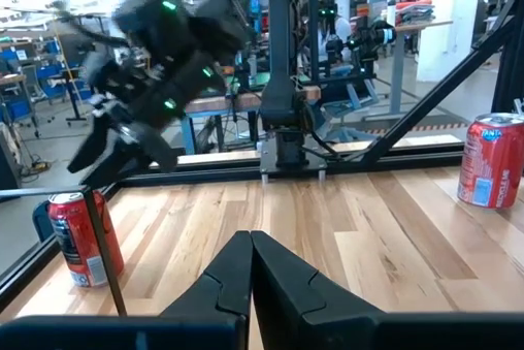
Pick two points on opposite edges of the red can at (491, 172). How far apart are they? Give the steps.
Actual span ~ 12.5 cm
Edges: (484, 207), (503, 114)
Apparent span = sqrt((503 - 484)**2 + (207 - 114)**2) = 95 px
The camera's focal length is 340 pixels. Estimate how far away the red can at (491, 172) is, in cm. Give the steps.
Distance from the camera = focal length * actual span / apparent span = 340 * 12.5 / 95 = 44.7 cm
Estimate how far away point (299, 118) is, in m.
0.60
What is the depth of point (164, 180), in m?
0.71
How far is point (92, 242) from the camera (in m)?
0.41
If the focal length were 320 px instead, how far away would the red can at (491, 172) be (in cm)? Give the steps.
Distance from the camera = focal length * actual span / apparent span = 320 * 12.5 / 95 = 42.1 cm
